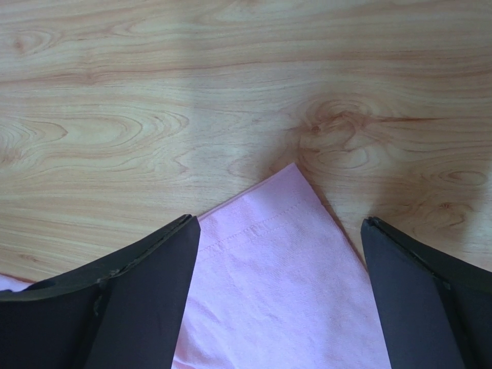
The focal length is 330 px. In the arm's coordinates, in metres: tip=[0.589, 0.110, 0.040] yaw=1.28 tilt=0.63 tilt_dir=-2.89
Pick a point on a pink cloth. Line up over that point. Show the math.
Pink cloth: at (280, 313)
Where the gripper would land: (290, 207)
Offset right in the image ≈ -0.007 m
Offset up in the image ≈ -0.071 m
Image right, in the arm's axes = (cos(yaw), sin(yaw)) = (cos(1.28), sin(1.28)) = (0.287, 0.958)
Image up, in the arm's axes = (-sin(yaw), cos(yaw)) = (-0.958, 0.287)
Move = offset right * image right + offset up * image up = -0.007 * (0.287, 0.958) + (-0.071) * (-0.958, 0.287) = (0.066, -0.027) m
Target = tip + move = (0.589, 0.110) + (0.066, -0.027) = (0.655, 0.083) m
Length of the move = sqrt(0.066^2 + (-0.027)^2) = 0.071 m
Lined up to begin with (within 0.02 m)? 0.071 >= 0.02, so no
